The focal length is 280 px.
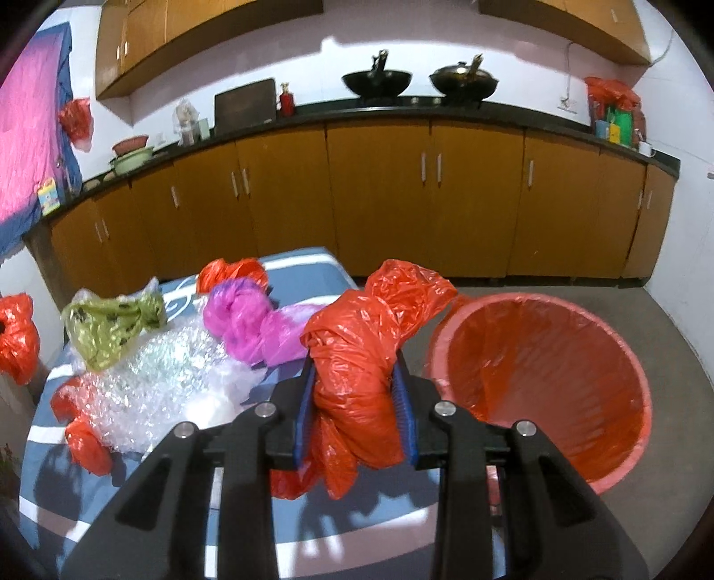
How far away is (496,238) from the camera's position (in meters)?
1.020

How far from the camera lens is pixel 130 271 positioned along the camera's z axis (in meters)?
1.121

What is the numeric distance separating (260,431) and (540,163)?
117.8 centimetres

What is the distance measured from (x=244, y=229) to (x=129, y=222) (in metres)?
0.742

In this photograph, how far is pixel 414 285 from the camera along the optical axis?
0.136 m

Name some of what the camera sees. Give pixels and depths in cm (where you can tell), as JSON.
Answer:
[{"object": "bench", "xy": [83, 493]}, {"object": "pink bag", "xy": [250, 321], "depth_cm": 24.0}, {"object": "crumpled red bag", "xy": [357, 357], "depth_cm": 10.1}, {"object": "lined bin", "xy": [540, 393], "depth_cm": 34.0}, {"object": "green bag", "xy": [112, 326]}]

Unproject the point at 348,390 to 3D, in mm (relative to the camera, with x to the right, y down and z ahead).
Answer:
(-3, 35, 94)

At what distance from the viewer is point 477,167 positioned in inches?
34.32

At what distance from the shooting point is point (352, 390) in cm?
9.4

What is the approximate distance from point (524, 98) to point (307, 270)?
63.18 inches

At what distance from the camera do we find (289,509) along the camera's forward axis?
142mm

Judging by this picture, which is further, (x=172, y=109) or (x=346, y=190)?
(x=172, y=109)

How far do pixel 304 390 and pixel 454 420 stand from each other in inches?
1.95

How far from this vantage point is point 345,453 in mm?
94

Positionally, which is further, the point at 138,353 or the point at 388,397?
the point at 138,353

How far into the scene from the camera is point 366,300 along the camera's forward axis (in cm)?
11.9

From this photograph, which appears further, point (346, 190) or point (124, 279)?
point (124, 279)

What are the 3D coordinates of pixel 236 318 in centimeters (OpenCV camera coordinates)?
(-11.0, 2.5, 23.7)
